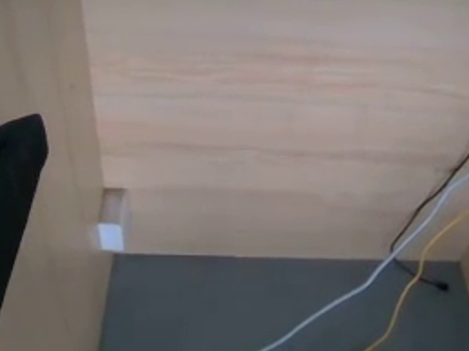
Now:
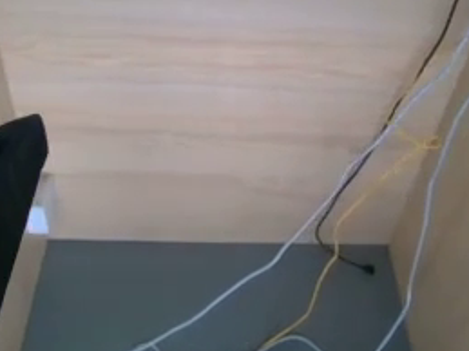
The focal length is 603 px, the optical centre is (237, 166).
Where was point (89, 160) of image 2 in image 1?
[168, 177]
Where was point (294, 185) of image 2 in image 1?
[374, 202]
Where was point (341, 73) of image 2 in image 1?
[441, 92]
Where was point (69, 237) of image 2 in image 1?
[141, 252]
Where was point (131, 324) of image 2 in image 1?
[207, 345]
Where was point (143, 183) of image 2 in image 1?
[220, 200]
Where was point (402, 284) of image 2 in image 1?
out of view
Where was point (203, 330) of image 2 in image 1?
out of view
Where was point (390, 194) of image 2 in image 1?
out of view
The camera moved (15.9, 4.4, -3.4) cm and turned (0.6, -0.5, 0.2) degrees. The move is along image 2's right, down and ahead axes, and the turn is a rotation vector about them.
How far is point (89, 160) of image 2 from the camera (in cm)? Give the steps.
In image 1: (168, 177)
Lens distortion: small
With the camera's turn undone = (168, 177) rotated by (-0.6, 0.5, -0.2) degrees = (173, 184)
Disparity in x = 173 − 89 = 84 px
Pixels from centre = 173 − 237 = -64 px
Depth = (focal length × move right − pixels from centre × move ahead) ÷ disparity = (603 × 15.9 − (-64) × (-3.4)) ÷ 84 = (9587.7 − 217.6) ÷ 84 = 9370.1 ÷ 84 = 111.5 cm
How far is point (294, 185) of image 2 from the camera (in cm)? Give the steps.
In image 1: (374, 202)
Lens distortion: small
With the camera's turn undone = (374, 202) rotated by (-0.6, 0.5, -0.2) degrees = (380, 208)
Disparity in x = 380 − 294 = 86 px
Pixels from centre = 380 − 237 = 143 px
Depth = (focal length × move right − pixels from centre × move ahead) ÷ disparity = (603 × 15.9 − 143 × (-3.4)) ÷ 86 = (9587.7 − (-486.2)) ÷ 86 = 10073.9 ÷ 86 = 117.1 cm
